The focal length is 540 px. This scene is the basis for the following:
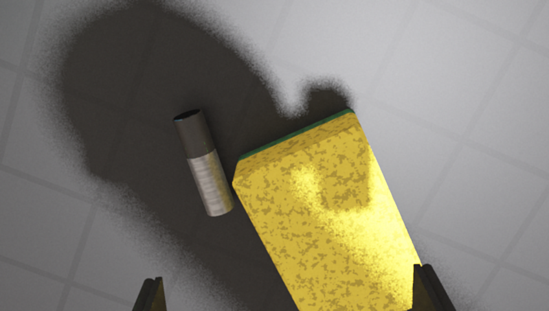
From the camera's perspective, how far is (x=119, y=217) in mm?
273

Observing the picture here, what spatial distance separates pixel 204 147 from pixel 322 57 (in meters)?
0.067

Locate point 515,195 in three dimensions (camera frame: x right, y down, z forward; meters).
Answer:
(0.118, 0.020, 0.265)

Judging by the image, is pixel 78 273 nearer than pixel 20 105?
No

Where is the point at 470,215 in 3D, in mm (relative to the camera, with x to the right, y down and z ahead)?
(98, 30, 269)

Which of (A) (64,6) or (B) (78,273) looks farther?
(B) (78,273)

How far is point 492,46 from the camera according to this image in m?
0.241

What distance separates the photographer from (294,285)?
0.247m

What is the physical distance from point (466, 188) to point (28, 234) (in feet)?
0.732

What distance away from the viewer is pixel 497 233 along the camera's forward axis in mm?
272

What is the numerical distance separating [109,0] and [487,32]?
0.168 metres

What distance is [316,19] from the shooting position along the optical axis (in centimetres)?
23.8

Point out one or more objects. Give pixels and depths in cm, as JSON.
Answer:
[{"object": "sponge", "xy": [329, 218], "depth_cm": 23.5}, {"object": "battery", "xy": [204, 162], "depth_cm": 24.7}]

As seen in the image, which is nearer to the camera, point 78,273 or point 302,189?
point 302,189

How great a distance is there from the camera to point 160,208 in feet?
0.889

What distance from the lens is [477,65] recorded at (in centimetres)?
24.4

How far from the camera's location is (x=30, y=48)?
0.245 metres

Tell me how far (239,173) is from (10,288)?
151mm
